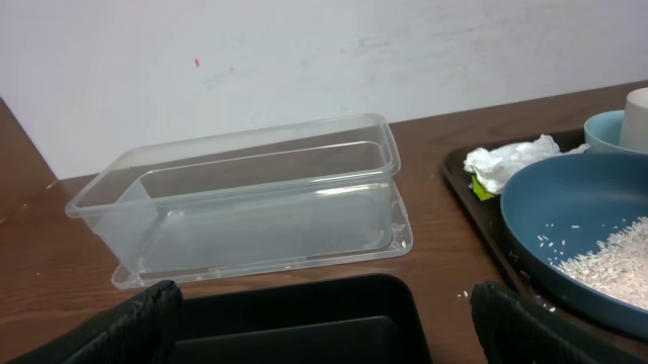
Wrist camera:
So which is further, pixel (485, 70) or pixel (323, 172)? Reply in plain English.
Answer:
Pixel (485, 70) is more distant.
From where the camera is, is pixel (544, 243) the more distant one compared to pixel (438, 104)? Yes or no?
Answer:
No
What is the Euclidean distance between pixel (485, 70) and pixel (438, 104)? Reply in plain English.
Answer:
Looks like 9.5 cm.
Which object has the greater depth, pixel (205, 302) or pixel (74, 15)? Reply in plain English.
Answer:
Pixel (74, 15), it's more distant.
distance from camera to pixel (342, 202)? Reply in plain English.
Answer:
About 29.7 cm.
